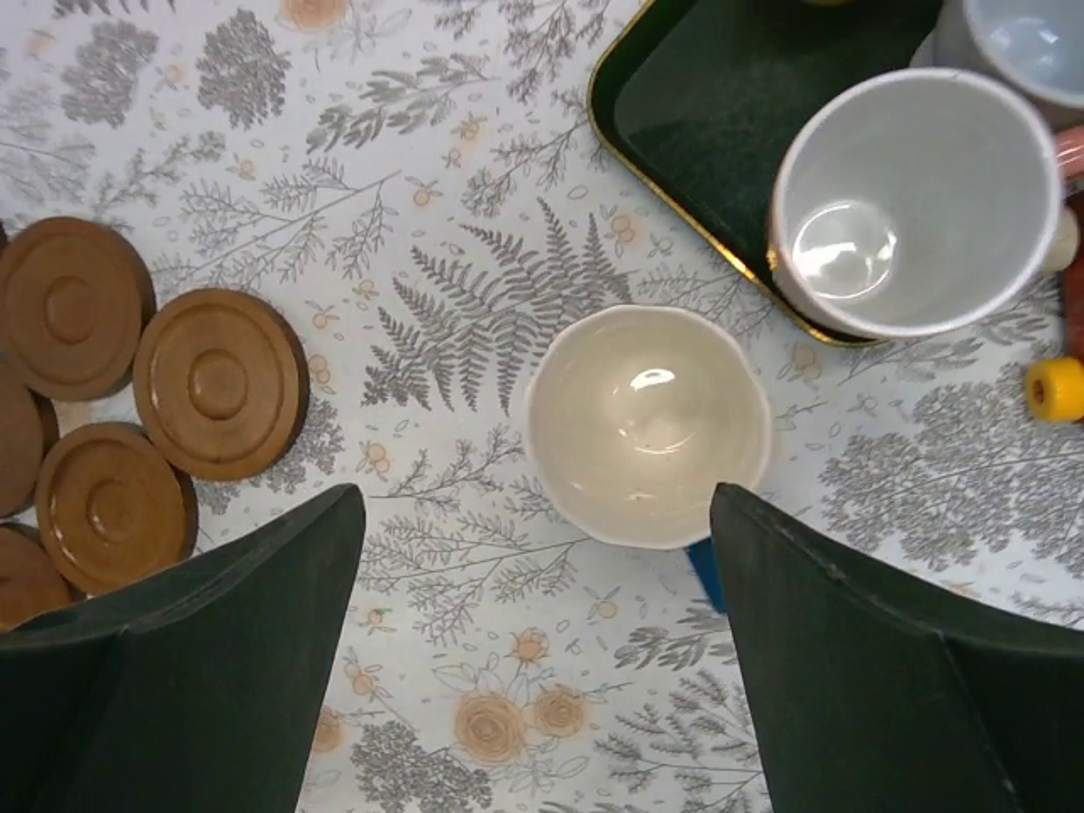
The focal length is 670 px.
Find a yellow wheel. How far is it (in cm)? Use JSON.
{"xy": [1056, 380], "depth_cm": 26.9}
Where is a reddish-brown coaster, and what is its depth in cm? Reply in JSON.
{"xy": [77, 292], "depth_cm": 39.2}
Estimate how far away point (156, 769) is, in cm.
7.1
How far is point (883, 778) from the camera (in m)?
0.07
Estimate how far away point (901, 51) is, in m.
0.29
